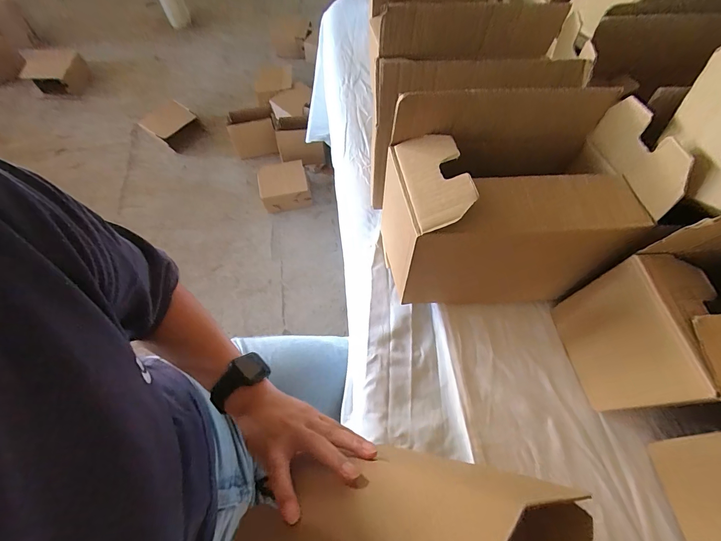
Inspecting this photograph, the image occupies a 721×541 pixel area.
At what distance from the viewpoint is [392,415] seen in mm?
413

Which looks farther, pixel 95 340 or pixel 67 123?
pixel 67 123

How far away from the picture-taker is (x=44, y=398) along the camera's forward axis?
181 millimetres

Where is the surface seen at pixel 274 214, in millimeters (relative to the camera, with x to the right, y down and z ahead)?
(-328, -215, 1288)

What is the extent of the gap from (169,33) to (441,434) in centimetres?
210.4

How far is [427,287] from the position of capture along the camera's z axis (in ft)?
1.41

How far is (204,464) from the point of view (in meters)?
0.40

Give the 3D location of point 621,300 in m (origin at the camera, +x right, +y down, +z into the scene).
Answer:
(0.268, 0.031, 0.345)

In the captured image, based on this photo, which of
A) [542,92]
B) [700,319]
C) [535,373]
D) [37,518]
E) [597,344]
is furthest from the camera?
[535,373]

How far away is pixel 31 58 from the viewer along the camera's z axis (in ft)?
4.84

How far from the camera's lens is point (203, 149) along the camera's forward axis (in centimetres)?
143.4

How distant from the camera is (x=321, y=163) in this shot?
1.42 meters

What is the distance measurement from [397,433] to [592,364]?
24.4 centimetres

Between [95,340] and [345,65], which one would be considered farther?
[345,65]

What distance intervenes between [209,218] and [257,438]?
3.821 ft

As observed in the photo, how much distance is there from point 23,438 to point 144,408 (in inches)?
3.25

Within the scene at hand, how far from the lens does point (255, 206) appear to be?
50.64 inches

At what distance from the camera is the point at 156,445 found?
257 mm

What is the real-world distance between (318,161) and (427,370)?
1166mm

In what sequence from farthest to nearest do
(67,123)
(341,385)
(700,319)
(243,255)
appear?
(67,123), (243,255), (341,385), (700,319)

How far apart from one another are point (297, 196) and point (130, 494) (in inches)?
43.98

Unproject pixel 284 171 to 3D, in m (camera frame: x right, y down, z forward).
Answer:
(-0.293, -0.382, 1.298)
